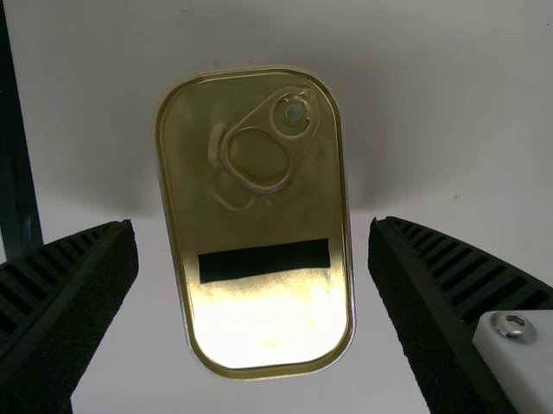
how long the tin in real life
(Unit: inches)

I'd guess 4.0 inches.

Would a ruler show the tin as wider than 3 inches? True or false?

false

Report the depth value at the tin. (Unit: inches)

I'd say 4.2 inches.

